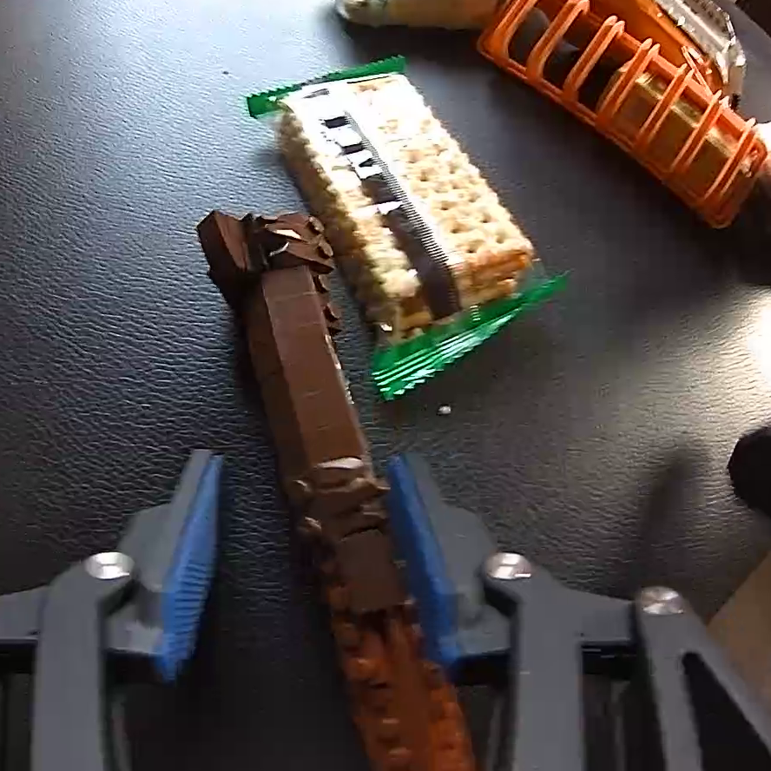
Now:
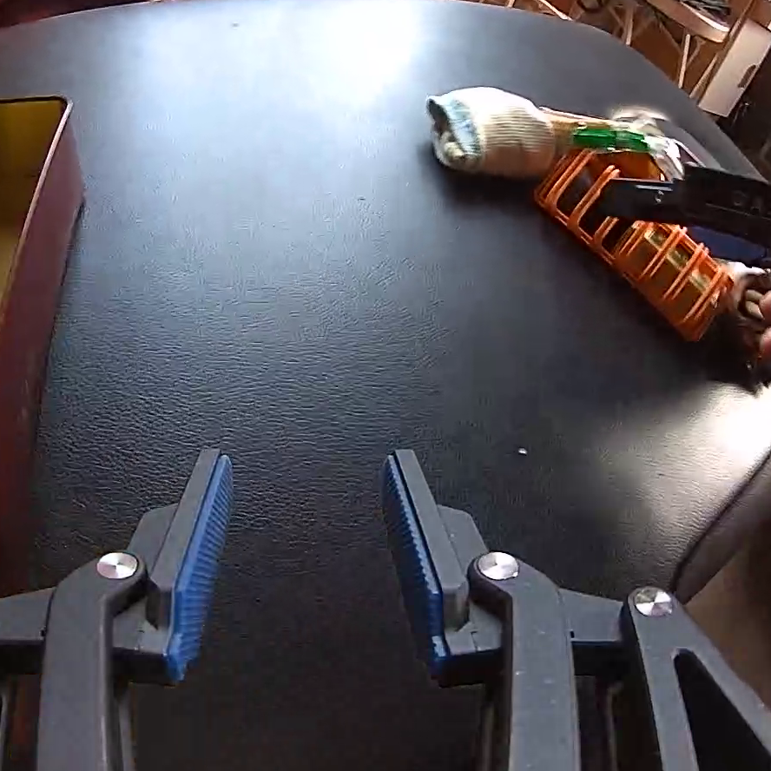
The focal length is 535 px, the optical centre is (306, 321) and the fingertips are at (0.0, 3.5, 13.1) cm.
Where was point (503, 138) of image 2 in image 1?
out of view
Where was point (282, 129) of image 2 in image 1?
[157, 17]
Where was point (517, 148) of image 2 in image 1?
out of view
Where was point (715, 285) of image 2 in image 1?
[743, 148]
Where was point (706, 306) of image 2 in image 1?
[735, 177]
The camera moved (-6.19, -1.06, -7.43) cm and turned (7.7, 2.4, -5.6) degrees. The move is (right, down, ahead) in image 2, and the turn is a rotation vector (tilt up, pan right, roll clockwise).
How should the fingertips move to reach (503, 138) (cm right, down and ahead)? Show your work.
Same point in image 1: out of view, so can't triangulate
Estimated depth ≈ 29.2 cm
Right of the camera ≈ 11.8 cm
Down from the camera ≈ -11.0 cm
From the fingertips = (right, down, depth) - fingertips = (11.8, -11.0, 29.2) - (0.0, 3.5, 13.1) = (11.8, -14.5, 16.1) cm
Between the fingers? no
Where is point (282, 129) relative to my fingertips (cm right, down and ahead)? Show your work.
Same point in image 1: (157, 17)
Lens distortion: too large to triangulate
Estimated depth ≈ 31.1 cm
Right of the camera ≈ -1.5 cm
Down from the camera ≈ -11.7 cm
From the fingertips = (right, down, depth) - fingertips = (-1.5, -11.7, 31.1) - (0.0, 3.5, 13.1) = (-1.5, -15.2, 18.0) cm
Between the fingers? no
